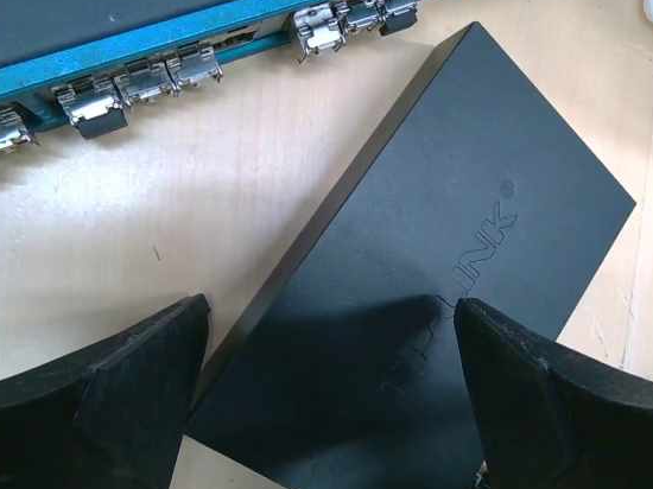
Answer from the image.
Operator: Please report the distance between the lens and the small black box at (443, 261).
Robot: 15.4 cm
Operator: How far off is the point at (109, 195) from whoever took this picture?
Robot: 14.4 cm
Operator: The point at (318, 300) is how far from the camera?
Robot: 14.1 cm
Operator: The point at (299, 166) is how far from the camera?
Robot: 16.1 cm
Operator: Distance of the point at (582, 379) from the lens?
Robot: 7.7 cm
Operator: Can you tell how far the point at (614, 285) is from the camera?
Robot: 20.9 cm
